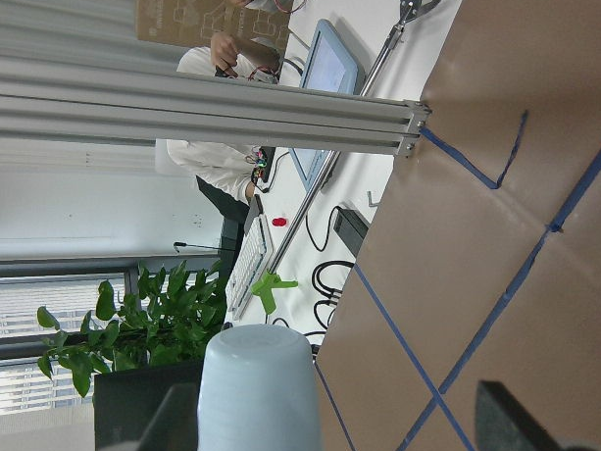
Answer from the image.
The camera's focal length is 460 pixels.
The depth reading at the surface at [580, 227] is 0.381 m.
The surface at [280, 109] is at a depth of 0.477 m.
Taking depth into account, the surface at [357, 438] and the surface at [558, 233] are 0.472 m apart.
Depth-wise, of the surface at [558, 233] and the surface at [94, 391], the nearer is the surface at [558, 233].
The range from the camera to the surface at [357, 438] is 0.712 m.
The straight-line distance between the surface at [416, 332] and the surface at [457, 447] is 0.136 m.
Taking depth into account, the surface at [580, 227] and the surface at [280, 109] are 0.300 m apart.
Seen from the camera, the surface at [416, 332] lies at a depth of 0.579 m.
